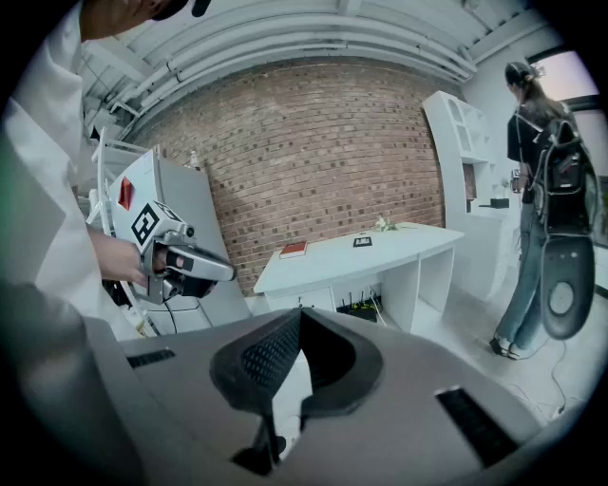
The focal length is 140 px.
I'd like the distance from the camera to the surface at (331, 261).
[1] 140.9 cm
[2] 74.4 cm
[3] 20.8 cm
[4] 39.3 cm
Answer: [2]
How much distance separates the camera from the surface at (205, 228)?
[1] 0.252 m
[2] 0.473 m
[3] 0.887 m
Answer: [3]
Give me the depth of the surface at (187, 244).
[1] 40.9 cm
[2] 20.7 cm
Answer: [2]
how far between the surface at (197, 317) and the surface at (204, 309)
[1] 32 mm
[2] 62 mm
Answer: [2]
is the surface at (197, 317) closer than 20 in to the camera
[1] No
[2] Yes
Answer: [1]
